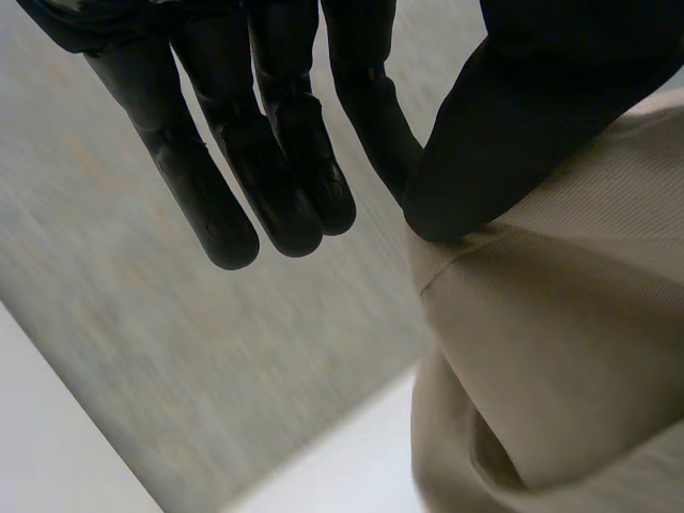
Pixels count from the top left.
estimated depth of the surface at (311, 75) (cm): 72.3
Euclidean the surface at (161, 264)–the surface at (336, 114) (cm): 38.6
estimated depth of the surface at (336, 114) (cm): 72.8
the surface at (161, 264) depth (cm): 67.9
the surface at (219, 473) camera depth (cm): 69.4
